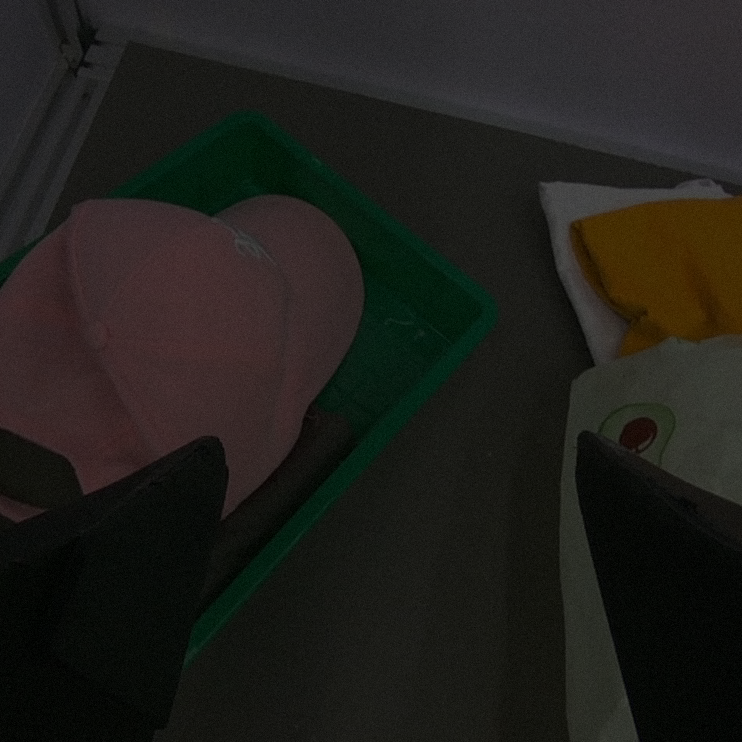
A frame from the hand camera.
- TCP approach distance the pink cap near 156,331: 12.2 cm
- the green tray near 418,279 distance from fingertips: 30.1 cm
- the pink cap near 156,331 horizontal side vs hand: left
